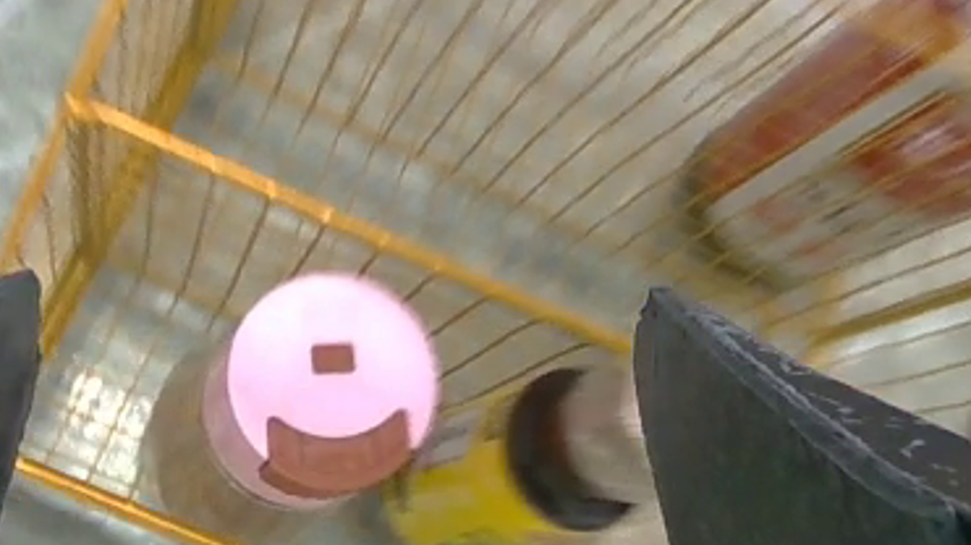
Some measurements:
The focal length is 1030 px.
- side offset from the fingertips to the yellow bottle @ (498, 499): 34 mm right
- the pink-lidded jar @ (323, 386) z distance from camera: 218 mm
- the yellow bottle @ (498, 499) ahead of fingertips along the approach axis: 13 mm
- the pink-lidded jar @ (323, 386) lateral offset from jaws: 6 mm left
